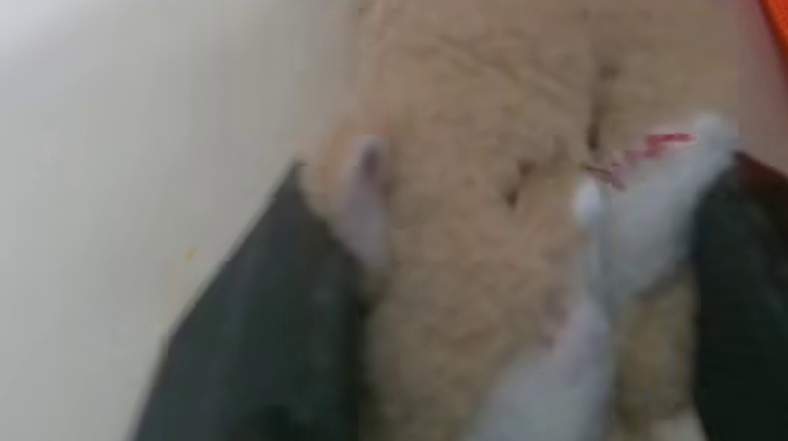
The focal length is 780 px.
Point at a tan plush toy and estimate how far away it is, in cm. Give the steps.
Pixel: (523, 224)
Edge pixels: (309, 152), (694, 223)
Apparent size = √((694 - 309)² + (223 - 152)²) = 391 px
True size ≈ 3.9 cm
Distance from the camera = focal length · true size / apparent size = 780 · 3.9 / 391 = 7.8 cm
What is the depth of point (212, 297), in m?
0.07
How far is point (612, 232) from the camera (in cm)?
7.5
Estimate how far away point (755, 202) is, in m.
0.07
